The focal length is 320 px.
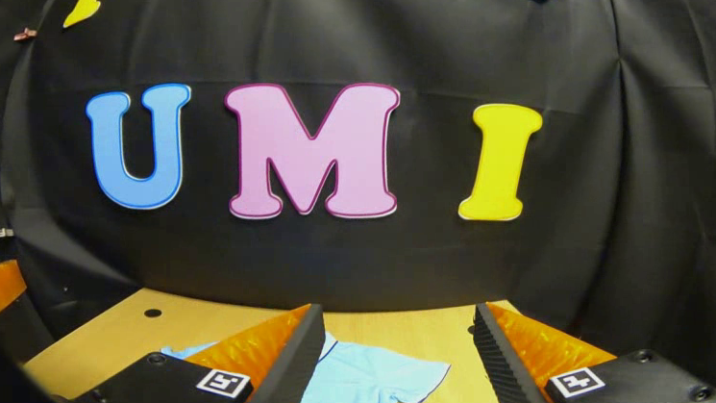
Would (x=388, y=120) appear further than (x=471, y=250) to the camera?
No

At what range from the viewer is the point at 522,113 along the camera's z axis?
0.609m

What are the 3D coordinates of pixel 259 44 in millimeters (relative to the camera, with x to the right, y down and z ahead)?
(-232, -384, 579)

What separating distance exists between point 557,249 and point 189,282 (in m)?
1.009

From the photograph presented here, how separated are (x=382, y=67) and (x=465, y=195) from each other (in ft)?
1.238

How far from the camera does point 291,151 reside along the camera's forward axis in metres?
0.632

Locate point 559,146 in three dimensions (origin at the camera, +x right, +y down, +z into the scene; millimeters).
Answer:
(497, -145, 632)

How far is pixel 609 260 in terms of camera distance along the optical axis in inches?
22.95

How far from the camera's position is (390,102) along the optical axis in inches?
24.05

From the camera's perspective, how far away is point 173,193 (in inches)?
25.93

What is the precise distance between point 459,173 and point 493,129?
0.456 ft

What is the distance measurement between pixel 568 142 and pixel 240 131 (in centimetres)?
78.3

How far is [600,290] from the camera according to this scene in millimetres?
592

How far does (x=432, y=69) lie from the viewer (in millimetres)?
598

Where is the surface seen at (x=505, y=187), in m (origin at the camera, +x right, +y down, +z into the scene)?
(0.344, -0.033, 0.664)

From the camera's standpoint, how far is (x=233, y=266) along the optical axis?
0.736 m

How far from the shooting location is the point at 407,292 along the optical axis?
2.502ft

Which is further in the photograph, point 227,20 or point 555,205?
point 555,205

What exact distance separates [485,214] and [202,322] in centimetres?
77.6

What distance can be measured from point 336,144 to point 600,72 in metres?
0.738
